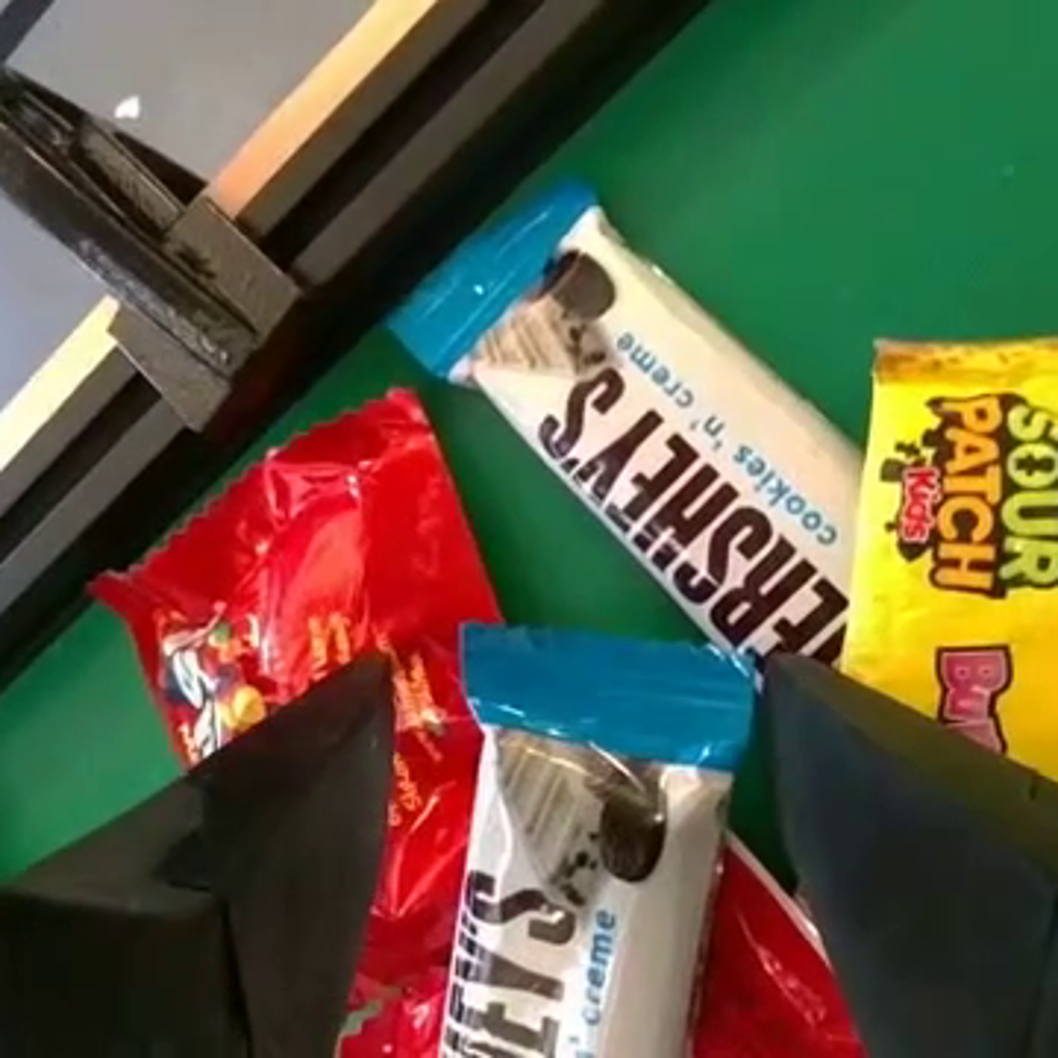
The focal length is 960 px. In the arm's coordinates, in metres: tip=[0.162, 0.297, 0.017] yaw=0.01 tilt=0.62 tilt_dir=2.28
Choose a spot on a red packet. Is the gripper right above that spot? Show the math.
Red packet: at (307, 603)
Where the gripper would land: (598, 704)
Offset right in the picture ≈ -0.047 m
Offset up in the picture ≈ 0.012 m
Picture right, in the arm's axes = (cos(yaw), sin(yaw)) = (cos(0.01), sin(0.01)) = (1.000, 0.010)
Picture up, in the arm's axes = (-sin(yaw), cos(yaw)) = (-0.010, 1.000)
Move = offset right × picture right + offset up × picture up = -0.047 × (1.000, 0.010) + 0.012 × (-0.010, 1.000) = (-0.047, 0.012) m
New position = tip + move = (0.162, 0.297) + (-0.047, 0.012) = (0.115, 0.309) m
Length of the move = √((-0.047)² + 0.012²) = 0.049 m
Lined up (within 0.02 m)? 0.049 ≥ 0.02, so no
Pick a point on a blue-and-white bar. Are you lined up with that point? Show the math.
Blue-and-white bar: at (559, 853)
Where the gripper would land: (598, 704)
Offset right in the picture ≈ -0.005 m
Offset up in the picture ≈ -0.018 m
Picture right, in the arm's axes = (cos(yaw), sin(yaw)) = (cos(0.01), sin(0.01)) = (1.000, 0.010)
Picture up, in the arm's axes = (-sin(yaw), cos(yaw)) = (-0.010, 1.000)
Move = offset right × picture right + offset up × picture up = -0.005 × (1.000, 0.010) + (-0.018) × (-0.010, 1.000) = (-0.005, -0.018) m
New position = tip + move = (0.162, 0.297) + (-0.005, -0.018) = (0.157, 0.279) m
Length of the move = √((-0.005)² + (-0.018)²) = 0.019 m
Lined up (within 0.02 m)? 0.019 < 0.02, so yes
